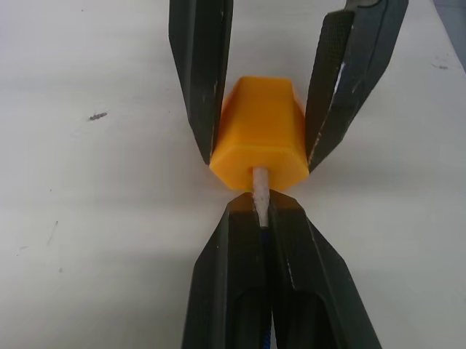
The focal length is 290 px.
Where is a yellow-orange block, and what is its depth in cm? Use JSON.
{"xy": [259, 134], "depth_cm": 8.5}
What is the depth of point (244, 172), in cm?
9.2
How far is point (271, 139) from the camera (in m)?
0.08
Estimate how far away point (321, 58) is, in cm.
8.1
